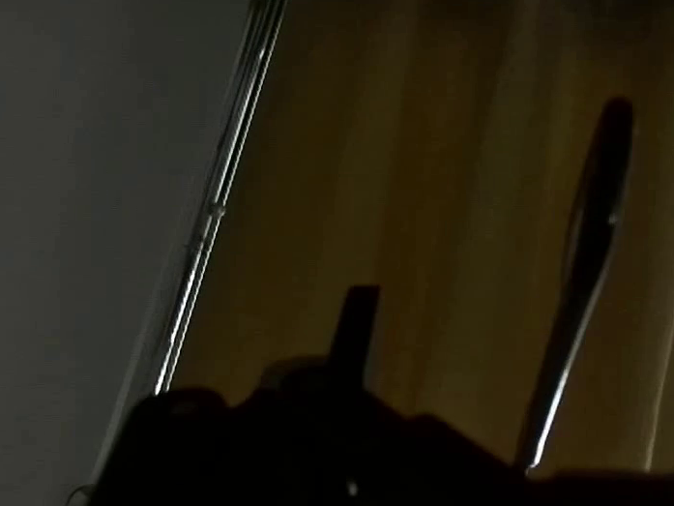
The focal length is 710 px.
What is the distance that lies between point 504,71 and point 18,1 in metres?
1.20

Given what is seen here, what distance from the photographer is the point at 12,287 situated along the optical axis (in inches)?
61.79

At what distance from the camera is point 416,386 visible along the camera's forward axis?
108.0 cm

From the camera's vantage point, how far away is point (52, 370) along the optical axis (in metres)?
1.49

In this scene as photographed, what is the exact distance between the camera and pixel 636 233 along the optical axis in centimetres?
107.1

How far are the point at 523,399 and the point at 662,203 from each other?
0.38 metres

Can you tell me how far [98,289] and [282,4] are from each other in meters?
1.10

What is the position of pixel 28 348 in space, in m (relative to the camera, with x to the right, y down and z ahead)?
(-0.604, 0.189, 1.519)

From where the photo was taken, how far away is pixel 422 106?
1.27 m

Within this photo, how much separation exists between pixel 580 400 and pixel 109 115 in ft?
3.78

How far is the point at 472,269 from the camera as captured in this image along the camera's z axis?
43.63 inches

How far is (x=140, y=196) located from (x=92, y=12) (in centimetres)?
47.5

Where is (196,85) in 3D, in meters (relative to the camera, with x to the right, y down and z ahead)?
(-0.293, -0.357, 1.557)

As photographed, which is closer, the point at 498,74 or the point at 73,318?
the point at 498,74

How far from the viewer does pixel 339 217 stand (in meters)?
1.22

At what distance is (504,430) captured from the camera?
1038 mm

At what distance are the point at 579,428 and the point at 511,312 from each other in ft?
0.66

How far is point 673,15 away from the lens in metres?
1.15

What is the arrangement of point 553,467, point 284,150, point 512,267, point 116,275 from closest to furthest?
point 553,467 < point 512,267 < point 284,150 < point 116,275

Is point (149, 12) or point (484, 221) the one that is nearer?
point (484, 221)

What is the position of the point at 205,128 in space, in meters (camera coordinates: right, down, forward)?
(-0.269, -0.262, 1.528)

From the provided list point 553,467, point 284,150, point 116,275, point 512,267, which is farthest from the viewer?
point 116,275
